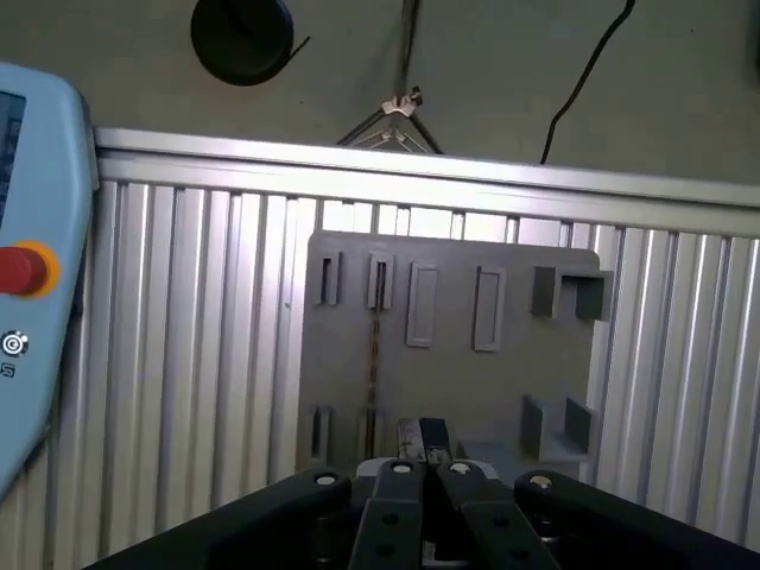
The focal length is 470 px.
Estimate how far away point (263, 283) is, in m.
0.334
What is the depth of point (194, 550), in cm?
7.7
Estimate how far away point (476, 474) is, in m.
0.115
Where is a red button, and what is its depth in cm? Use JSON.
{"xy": [21, 266], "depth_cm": 27.9}
